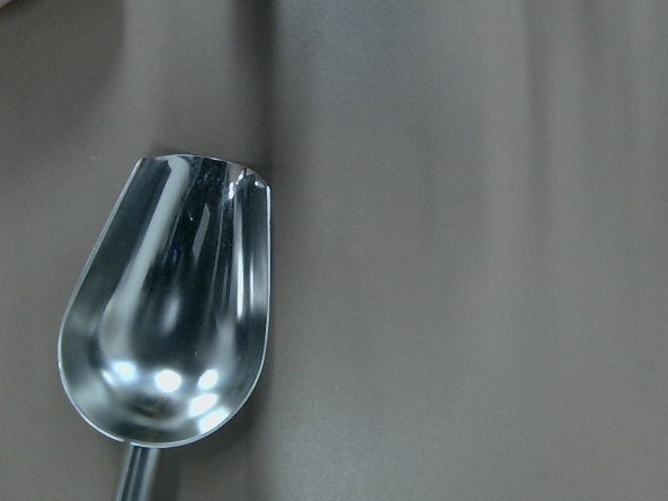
what depth is the metal scoop at 172,312 at
Answer: 257 mm
Work out how far the point at 352,126 is from the camera's viewpoint.
Answer: 291 mm
the depth at the point at 41,411?
Answer: 284 mm
